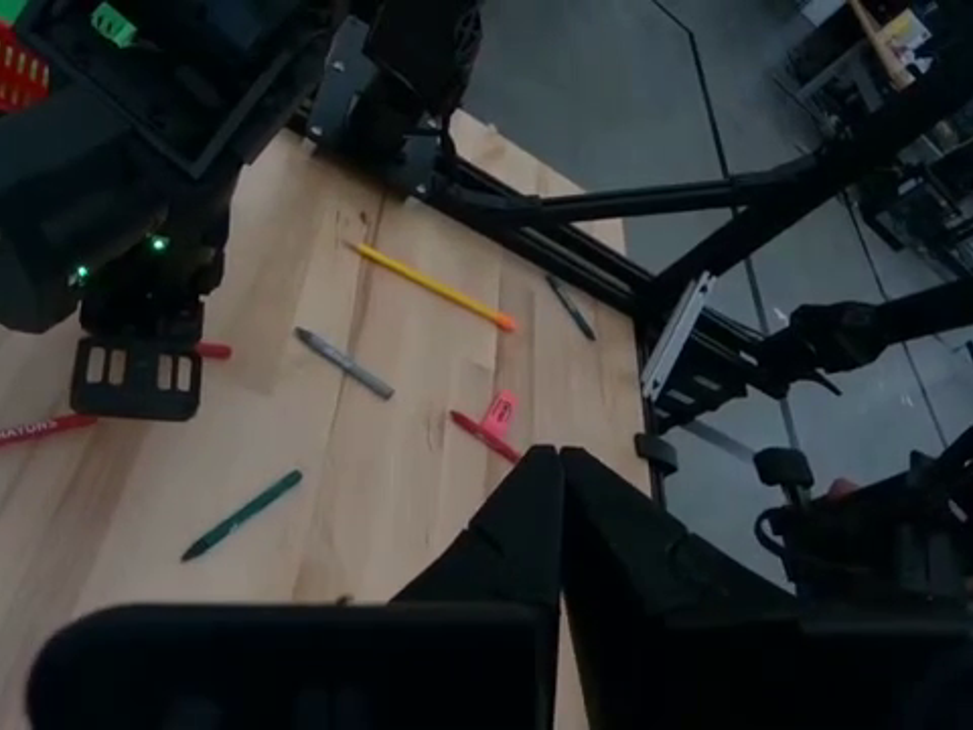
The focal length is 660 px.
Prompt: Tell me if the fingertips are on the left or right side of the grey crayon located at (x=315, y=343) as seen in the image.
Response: right

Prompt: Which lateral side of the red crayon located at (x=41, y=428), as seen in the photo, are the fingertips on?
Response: right

